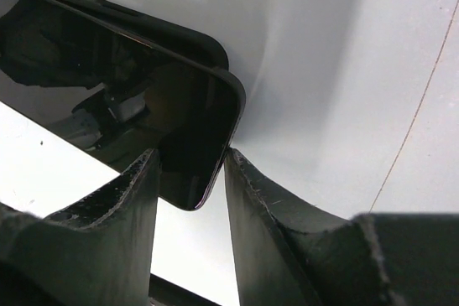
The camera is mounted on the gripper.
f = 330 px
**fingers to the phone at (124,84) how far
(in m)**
Approximately 0.045 meters.

